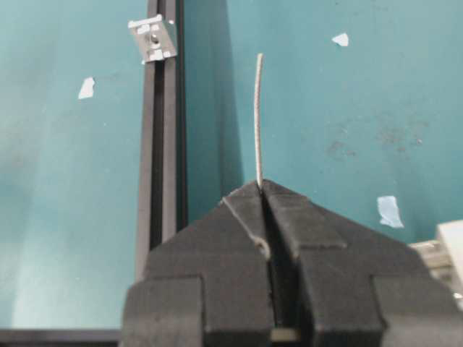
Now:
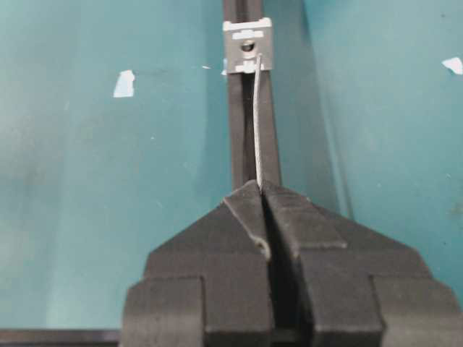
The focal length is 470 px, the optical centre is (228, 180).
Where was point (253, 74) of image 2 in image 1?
[163, 60]
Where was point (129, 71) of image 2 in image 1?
[91, 78]
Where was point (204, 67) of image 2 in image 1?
hidden
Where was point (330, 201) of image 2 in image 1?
[236, 152]
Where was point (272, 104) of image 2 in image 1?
[176, 79]
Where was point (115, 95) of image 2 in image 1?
[79, 96]
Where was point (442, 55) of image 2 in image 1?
[332, 32]
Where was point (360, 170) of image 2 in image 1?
[261, 127]
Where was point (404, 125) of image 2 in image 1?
[298, 89]
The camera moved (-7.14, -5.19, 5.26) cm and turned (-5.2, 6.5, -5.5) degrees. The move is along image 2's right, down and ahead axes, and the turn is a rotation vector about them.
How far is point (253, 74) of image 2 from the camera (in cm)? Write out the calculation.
Same point in image 1: (163, 60)
Lens distortion: small
Corrected for the turn = (163, 60) rotated by (5.2, -6.5, 5.5) degrees = (120, 2)
Disparity in x = 120 - 253 = -133 px
Pixels from centre = 120 - 228 = -108 px
Depth = (focal length · move right - pixels from centre · move ahead) / disparity = (470 · (-7.14) - (-108) · 5.26) / (-133) = (-3355.8 - (-568.08)) / (-133) = -2787.72 / (-133) = 21.0 cm
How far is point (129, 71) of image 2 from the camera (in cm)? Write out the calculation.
Same point in image 1: (91, 78)
Lens distortion: small
Corrected for the turn = (91, 78) rotated by (5.2, -6.5, 5.5) degrees = (40, 11)
Disparity in x = 40 - 129 = -89 px
Pixels from centre = 40 - 228 = -188 px
Depth = (focal length · move right - pixels from centre · move ahead) / disparity = (470 · (-7.14) - (-188) · 5.26) / (-89) = (-3355.8 - (-988.88)) / (-89) = -2366.92 / (-89) = 26.6 cm
